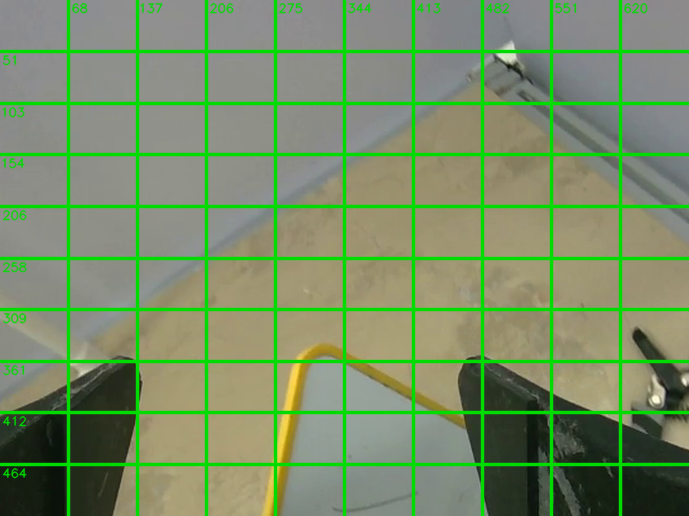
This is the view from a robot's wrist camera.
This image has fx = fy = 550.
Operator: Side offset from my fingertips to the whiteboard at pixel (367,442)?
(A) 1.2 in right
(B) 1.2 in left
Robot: A
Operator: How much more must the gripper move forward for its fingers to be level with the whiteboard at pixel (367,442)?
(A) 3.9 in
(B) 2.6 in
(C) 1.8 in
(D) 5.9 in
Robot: C
